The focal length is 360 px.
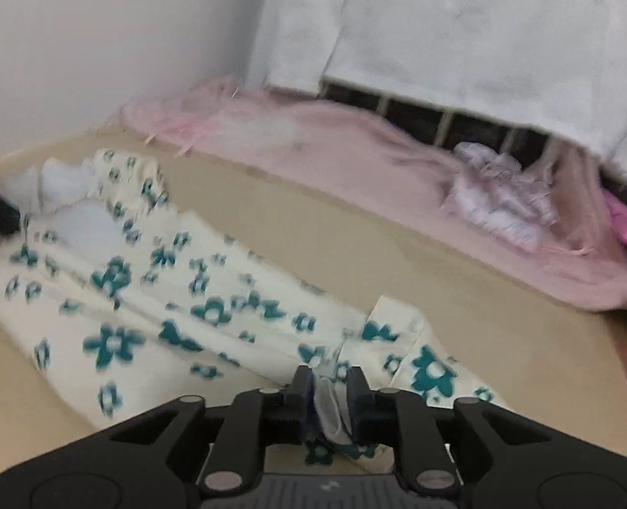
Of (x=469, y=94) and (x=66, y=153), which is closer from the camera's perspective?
(x=66, y=153)

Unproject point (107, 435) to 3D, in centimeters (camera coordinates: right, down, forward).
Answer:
(-4.5, 3.7, 6.1)

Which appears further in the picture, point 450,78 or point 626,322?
point 450,78

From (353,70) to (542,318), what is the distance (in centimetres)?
54.1

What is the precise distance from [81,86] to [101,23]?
11.5 centimetres

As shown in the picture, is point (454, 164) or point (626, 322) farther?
point (454, 164)

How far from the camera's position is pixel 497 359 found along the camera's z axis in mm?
274

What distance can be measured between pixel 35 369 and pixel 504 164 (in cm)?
55.4

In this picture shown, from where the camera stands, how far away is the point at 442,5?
516 millimetres

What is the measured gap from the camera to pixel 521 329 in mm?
318

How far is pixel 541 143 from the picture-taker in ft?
1.860

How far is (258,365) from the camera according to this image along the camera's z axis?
0.174 m

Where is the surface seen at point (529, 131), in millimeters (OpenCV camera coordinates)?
(409, -249, 587)

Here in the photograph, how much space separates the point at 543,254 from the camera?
1.464ft

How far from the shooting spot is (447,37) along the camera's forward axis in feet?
1.767

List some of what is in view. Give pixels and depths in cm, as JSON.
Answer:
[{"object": "pink blanket", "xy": [382, 153], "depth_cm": 61.4}, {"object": "beige table", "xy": [313, 231], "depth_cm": 38.8}]

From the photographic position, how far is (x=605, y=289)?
37.3cm

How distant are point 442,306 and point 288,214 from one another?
195 mm
